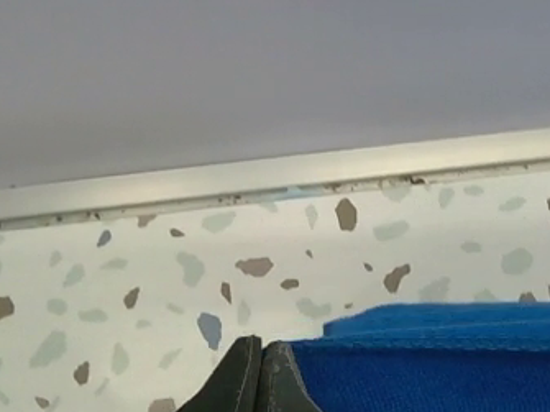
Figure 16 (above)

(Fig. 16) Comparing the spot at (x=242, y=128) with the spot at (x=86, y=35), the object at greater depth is the spot at (x=242, y=128).
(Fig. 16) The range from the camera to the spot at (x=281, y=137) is 39 centimeters.
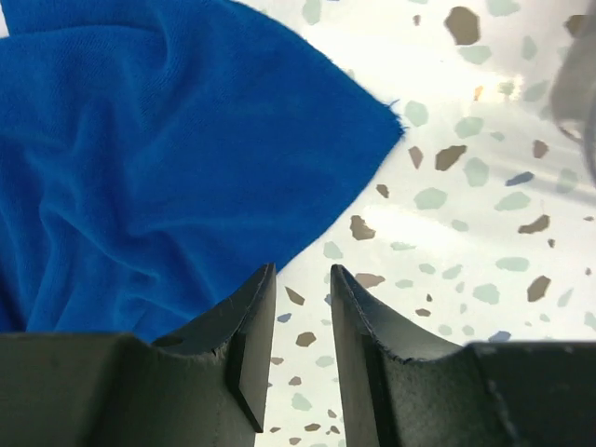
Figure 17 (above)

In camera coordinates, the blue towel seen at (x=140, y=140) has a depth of 22 centimeters.
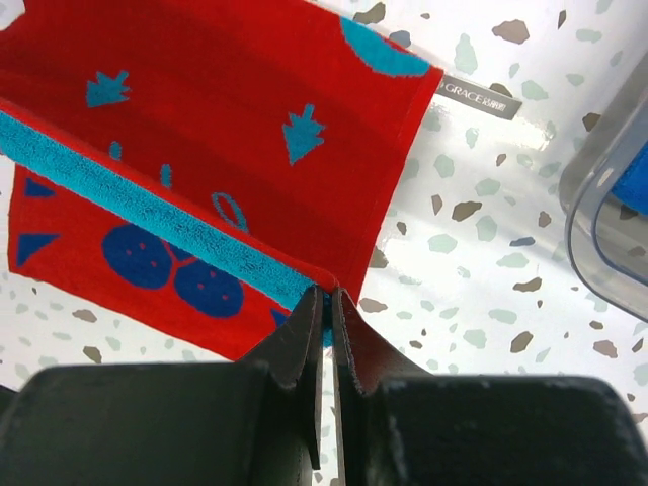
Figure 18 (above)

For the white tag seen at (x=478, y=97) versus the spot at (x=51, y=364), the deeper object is the spot at (x=51, y=364).
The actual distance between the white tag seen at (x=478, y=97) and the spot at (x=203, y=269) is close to 22 centimeters.
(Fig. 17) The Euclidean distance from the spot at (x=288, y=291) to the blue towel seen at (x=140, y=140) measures 14 centimeters.
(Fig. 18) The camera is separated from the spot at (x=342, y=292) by 14 centimeters.
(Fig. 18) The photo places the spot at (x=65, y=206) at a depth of 29 centimeters.
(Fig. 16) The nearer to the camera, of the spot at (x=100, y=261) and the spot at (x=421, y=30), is the spot at (x=421, y=30).
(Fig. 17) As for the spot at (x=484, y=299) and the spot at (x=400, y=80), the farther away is the spot at (x=484, y=299).
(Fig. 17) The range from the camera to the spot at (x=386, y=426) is 6 centimeters.
